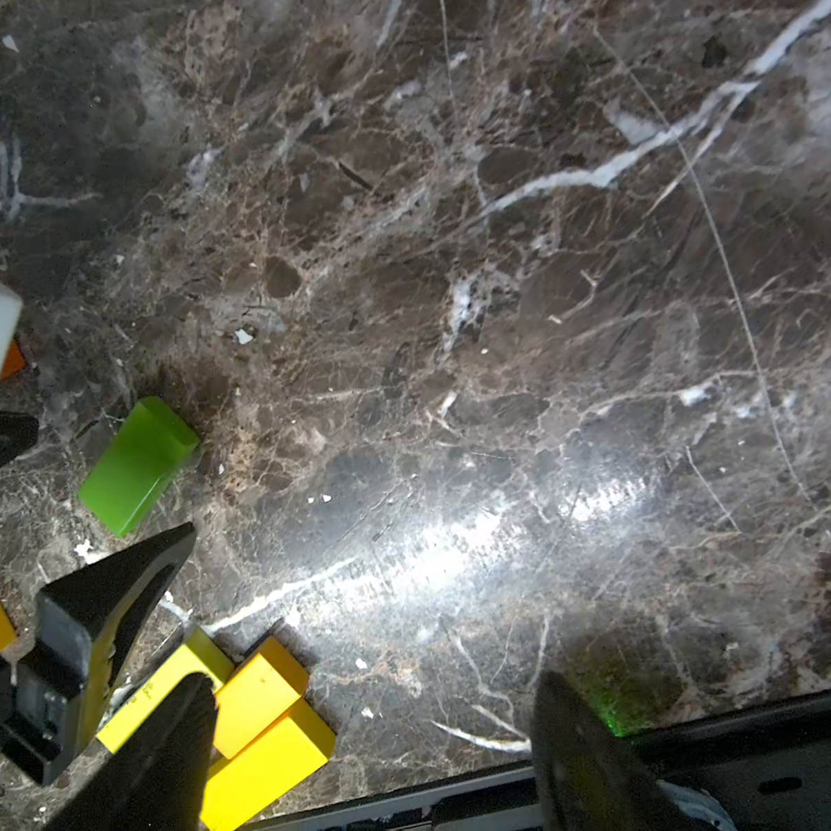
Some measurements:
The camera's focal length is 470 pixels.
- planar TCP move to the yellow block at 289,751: Left: 4.1 centimetres and down: 15.6 centimetres
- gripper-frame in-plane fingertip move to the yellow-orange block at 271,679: Left: 4.9 centimetres and down: 11.9 centimetres
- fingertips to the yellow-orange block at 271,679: 15.7 centimetres
